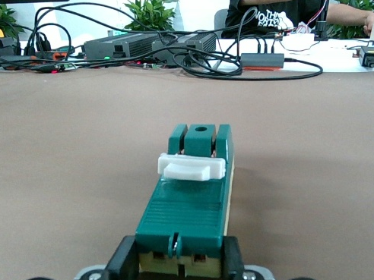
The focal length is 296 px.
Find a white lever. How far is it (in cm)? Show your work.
Pixel: (192, 168)
Edge pixels: (158, 165), (224, 171)
Size in the image = sqrt((224 - 158)^2 + (171 - 165)^2) = 66 px
Real size ≈ 3.9 cm
Distance = focal length * real size / size in the image = 296 * 3.9 / 66 = 17.5 cm
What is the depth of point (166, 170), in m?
0.17
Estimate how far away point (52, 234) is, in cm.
18.9
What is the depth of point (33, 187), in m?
0.24
